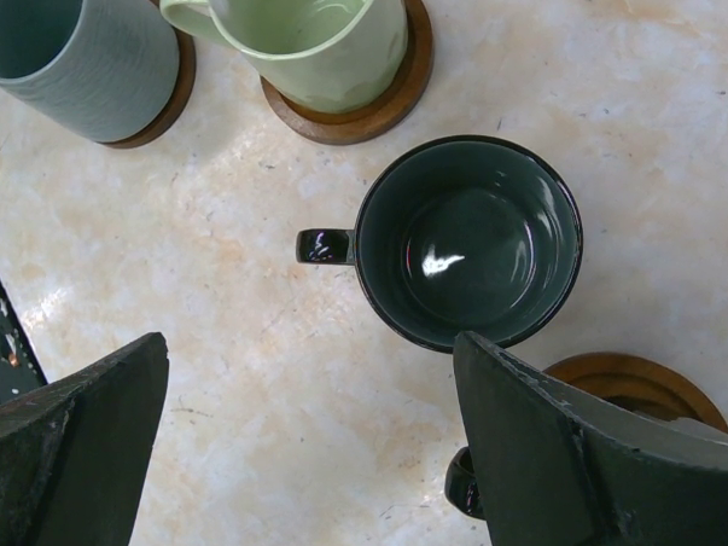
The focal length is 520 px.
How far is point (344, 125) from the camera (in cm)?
31.6
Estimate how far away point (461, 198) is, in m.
0.287
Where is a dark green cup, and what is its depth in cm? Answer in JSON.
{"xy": [467, 243], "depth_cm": 29.0}
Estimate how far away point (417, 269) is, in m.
0.297
